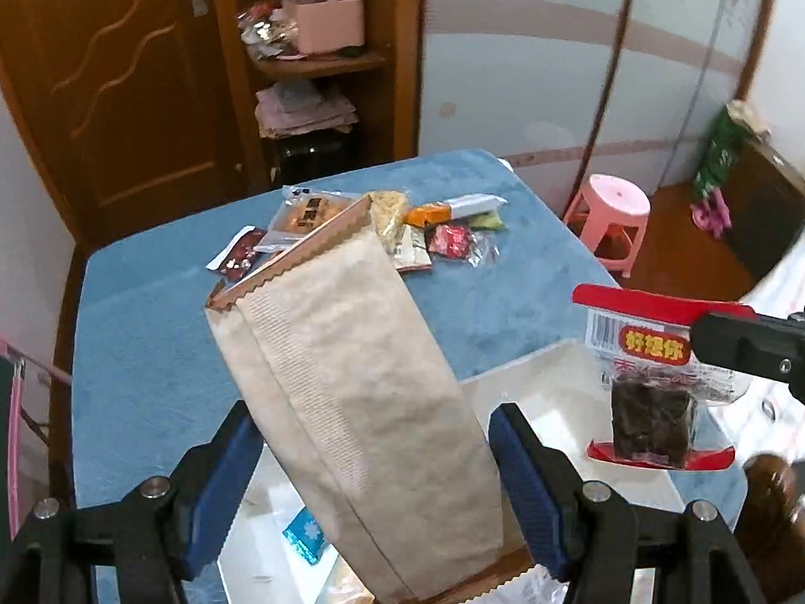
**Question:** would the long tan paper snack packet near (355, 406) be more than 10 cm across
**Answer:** No.

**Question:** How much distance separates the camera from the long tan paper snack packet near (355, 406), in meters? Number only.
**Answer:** 0.10

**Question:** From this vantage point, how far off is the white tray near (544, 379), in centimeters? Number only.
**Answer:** 33

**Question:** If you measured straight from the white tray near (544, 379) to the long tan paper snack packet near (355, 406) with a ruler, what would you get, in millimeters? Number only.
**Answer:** 285

